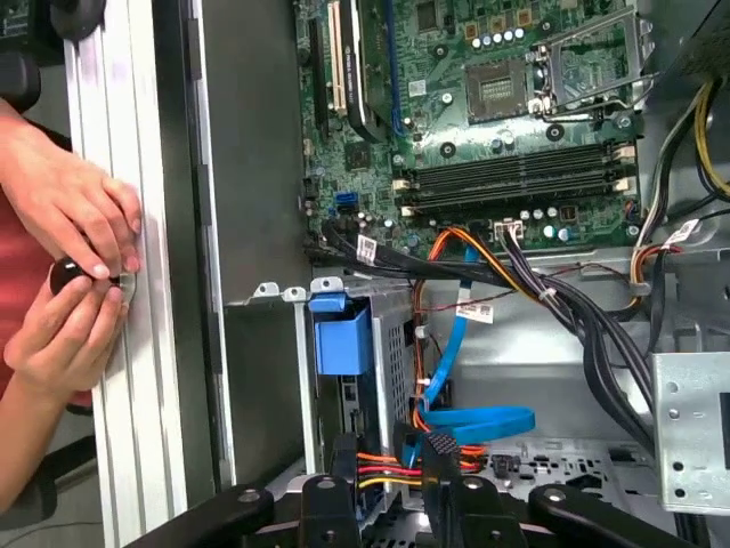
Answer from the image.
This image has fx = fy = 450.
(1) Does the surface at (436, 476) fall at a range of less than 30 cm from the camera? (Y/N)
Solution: Y
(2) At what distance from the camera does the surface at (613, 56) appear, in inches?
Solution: 11.8
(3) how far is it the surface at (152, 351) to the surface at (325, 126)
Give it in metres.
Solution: 0.289
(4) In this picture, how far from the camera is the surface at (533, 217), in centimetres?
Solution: 31.7
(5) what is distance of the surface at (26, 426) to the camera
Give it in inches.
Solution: 19.6
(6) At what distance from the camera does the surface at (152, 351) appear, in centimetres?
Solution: 46.5
